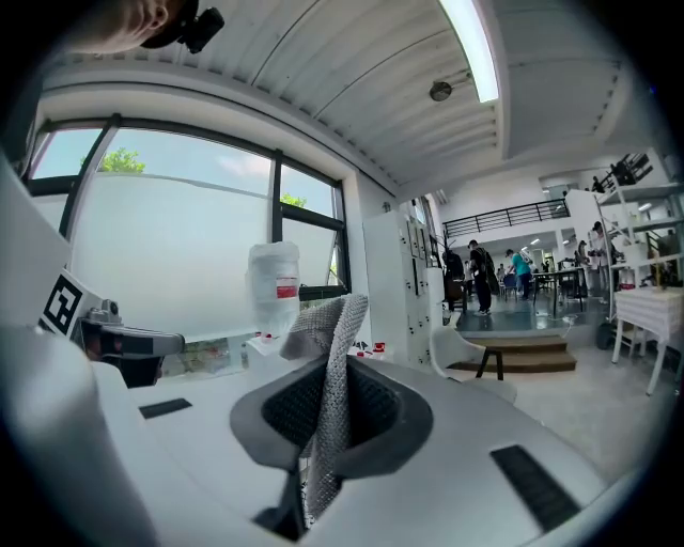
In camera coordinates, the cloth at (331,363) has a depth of 0.09m.
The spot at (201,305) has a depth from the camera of 0.95m.
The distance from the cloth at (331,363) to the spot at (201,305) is 1.31m.
